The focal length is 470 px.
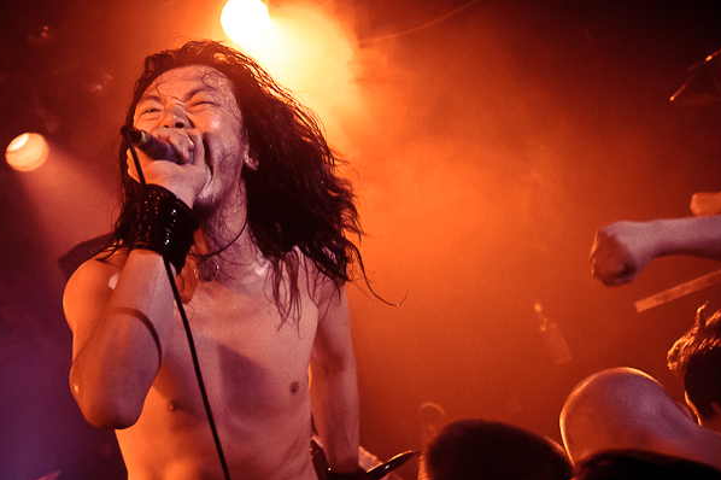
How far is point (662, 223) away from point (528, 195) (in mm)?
3239

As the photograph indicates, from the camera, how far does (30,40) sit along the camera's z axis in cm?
347

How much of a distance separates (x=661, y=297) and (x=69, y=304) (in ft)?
13.2

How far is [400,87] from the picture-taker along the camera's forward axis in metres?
4.47

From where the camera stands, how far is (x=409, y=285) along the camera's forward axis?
15.4 feet

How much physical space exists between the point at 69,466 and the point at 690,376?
486cm

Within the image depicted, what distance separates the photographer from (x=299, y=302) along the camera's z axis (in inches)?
70.8

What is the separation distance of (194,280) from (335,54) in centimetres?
334

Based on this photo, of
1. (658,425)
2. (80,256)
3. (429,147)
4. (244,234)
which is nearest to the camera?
(658,425)

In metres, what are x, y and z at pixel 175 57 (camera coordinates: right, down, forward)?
(-0.86, -0.85, 2.20)

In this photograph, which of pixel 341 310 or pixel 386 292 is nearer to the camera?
pixel 341 310

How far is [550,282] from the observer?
4.25 m

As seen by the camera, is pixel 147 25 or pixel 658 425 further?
pixel 147 25

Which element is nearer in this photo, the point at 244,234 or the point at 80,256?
the point at 244,234

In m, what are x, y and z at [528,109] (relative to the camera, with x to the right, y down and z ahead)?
(1.46, -1.14, 4.21)

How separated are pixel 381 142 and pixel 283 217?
108 inches

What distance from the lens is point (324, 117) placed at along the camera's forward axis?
15.0 feet

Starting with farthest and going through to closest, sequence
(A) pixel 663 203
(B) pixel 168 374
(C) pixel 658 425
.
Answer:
(A) pixel 663 203 → (B) pixel 168 374 → (C) pixel 658 425

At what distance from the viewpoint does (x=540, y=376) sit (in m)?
4.21

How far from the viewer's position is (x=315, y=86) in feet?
14.6

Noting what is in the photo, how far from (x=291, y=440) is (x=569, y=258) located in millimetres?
3348

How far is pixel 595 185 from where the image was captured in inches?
160

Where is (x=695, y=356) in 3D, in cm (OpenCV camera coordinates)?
(135, 47, 195)
